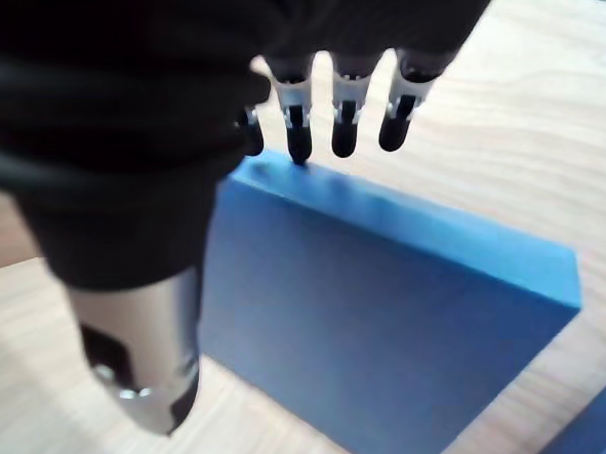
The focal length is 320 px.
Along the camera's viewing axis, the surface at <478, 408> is 14 cm out.
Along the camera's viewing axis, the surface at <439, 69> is 11 cm out.
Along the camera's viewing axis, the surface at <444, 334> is 13 cm out.
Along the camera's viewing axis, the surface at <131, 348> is 7 cm out.
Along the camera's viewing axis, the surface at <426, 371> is 15 cm out.
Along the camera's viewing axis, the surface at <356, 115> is 16 cm out.
